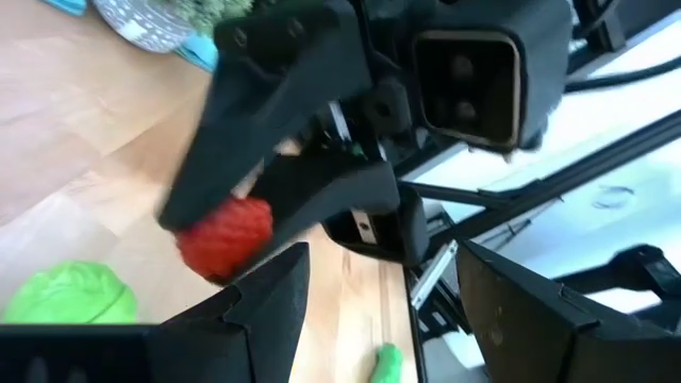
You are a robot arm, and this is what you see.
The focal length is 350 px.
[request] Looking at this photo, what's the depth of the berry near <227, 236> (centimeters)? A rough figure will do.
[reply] 10 centimeters
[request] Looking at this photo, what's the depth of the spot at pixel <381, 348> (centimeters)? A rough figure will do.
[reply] 45 centimeters
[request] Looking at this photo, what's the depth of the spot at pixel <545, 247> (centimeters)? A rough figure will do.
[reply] 277 centimeters
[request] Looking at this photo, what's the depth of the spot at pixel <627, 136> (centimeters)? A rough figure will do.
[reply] 57 centimeters
